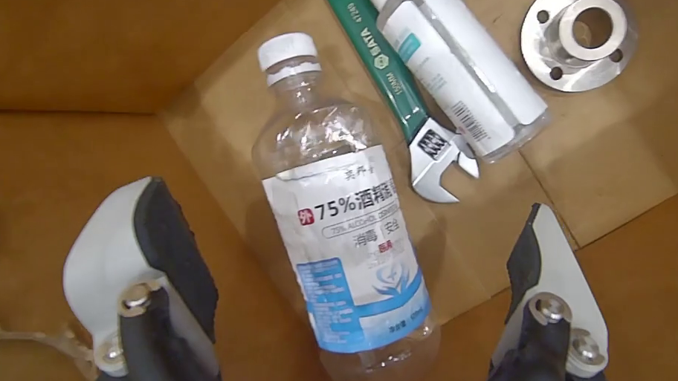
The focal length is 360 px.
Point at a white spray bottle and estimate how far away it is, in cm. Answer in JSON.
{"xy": [454, 55], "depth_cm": 16.5}
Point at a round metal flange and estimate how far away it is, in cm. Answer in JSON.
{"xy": [578, 36], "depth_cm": 18.2}
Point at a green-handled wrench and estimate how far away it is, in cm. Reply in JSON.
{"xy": [377, 52], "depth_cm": 19.8}
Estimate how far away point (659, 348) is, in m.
0.12
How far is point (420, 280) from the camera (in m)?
0.18
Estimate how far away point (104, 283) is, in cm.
8.2
